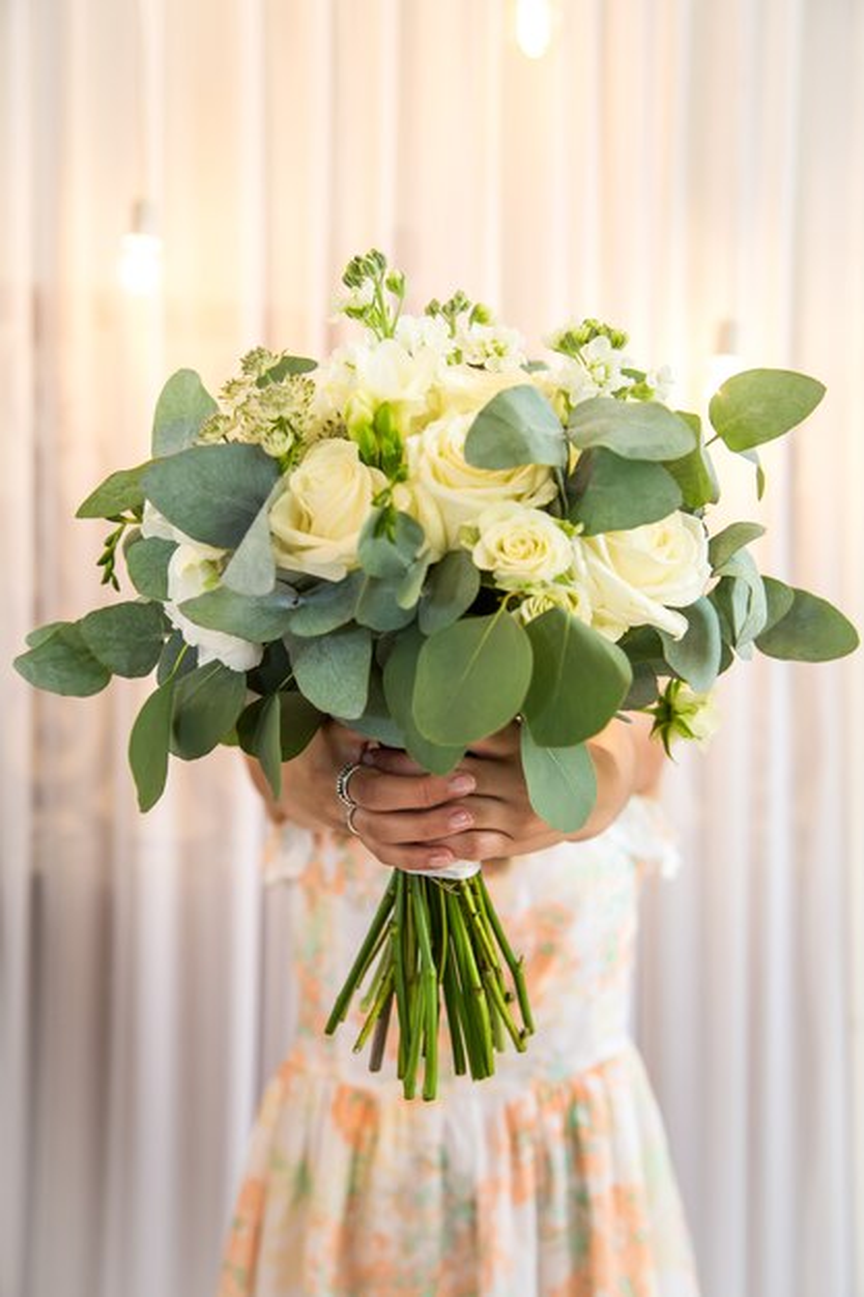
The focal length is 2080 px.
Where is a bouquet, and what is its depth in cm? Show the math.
Pixel: (434, 593)
Edge pixels: (42, 686), (819, 400)
Span in the image = sqrt((819 - 42)**2 + (686 - 400)**2) = 828 px
True span ~ 43.0 cm
Distance from the camera = focal length * true span / span in the image = 2080 * 43.0 / 828 = 108.0 cm
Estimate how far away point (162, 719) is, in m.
1.125
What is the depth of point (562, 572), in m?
1.048
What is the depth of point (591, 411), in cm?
106.9
